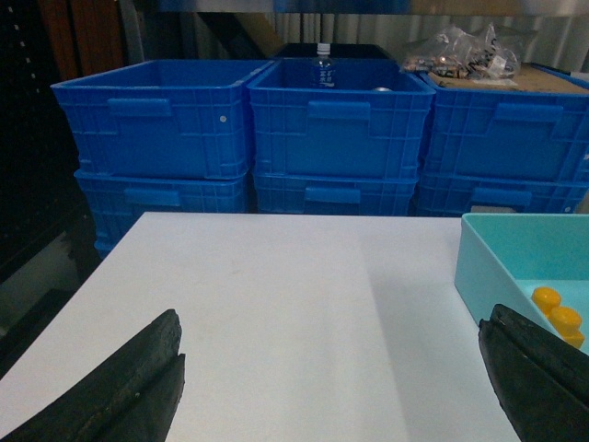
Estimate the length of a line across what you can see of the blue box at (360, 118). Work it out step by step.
True size ≈ 28.8 cm
Edge pixels: (254, 116), (423, 120)
Size in pixels = √((423 − 254)² + (120 − 116)²) = 169 px
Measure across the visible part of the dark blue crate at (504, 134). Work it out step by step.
True size ≈ 15.5 cm
Edge pixels: (501, 177), (508, 91)
Size in pixels = √((508 − 501)² + (177 − 91)²) = 86 px
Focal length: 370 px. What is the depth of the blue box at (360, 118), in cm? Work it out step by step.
Distance from the camera = focal length × true size / size in pixels = 370 × 28.8 / 169 = 63.1 cm
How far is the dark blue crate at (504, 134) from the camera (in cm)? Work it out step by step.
Distance from the camera = focal length × true size / size in pixels = 370 × 15.5 / 86 = 66.7 cm
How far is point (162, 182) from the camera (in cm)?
65.4
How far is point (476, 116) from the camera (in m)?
0.643
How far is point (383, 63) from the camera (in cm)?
94.5
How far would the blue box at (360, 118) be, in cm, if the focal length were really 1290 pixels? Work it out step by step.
Distance from the camera = focal length × true size / size in pixels = 1290 × 28.8 / 169 = 219.8 cm
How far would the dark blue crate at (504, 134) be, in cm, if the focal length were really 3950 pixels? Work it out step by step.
Distance from the camera = focal length × true size / size in pixels = 3950 × 15.5 / 86 = 711.9 cm
